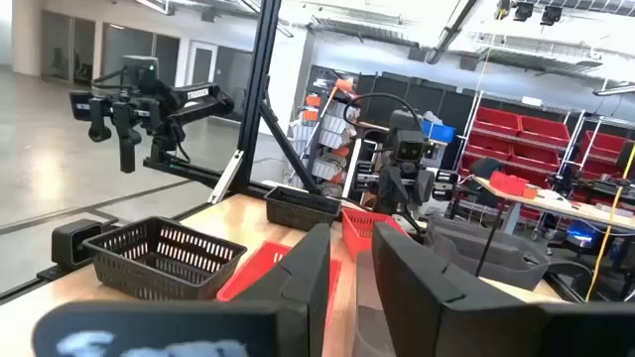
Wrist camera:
Seen from the camera, of the spot at pixel (x=15, y=249) and the spot at pixel (x=43, y=146) the further one is the spot at pixel (x=43, y=146).
The 3D distance between the spot at pixel (x=43, y=146) and the spot at pixel (x=196, y=177) comes to 346 cm.
The camera is separated from the spot at pixel (x=196, y=177) by 84 cm.
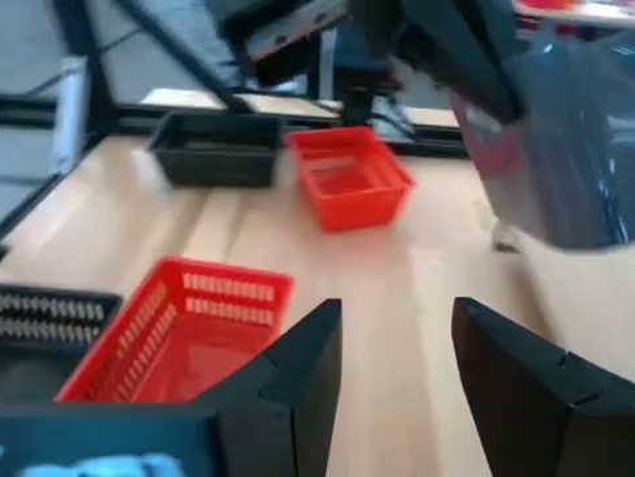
Seen from the camera, of the spot at pixel (x=218, y=85) and the spot at pixel (x=500, y=318) the further one is the spot at pixel (x=218, y=85).
The 3D distance between the spot at pixel (x=179, y=355) and the spot at pixel (x=365, y=123) comes to 41 cm.
The camera is separated from the spot at pixel (x=365, y=123) by 61 cm.
